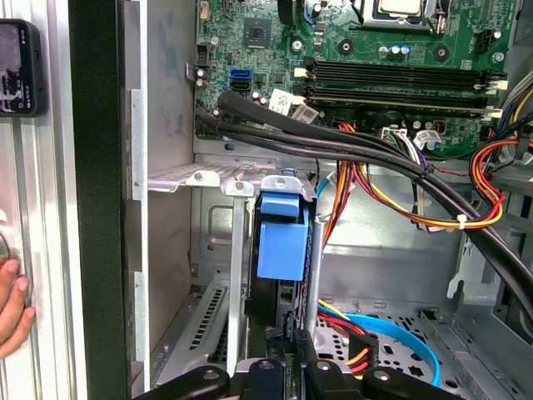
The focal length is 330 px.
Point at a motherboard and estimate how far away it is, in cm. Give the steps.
Pixel: (422, 60)
Edge pixels: (197, 79), (505, 79)
Size in pixels = 505 - 197 = 308 px
True size ~ 23.6 cm
Depth = focal length * true size / size in pixels = 330 * 23.6 / 308 = 25.3 cm
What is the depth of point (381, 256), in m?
0.31
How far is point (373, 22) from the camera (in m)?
0.25
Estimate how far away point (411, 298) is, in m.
0.31
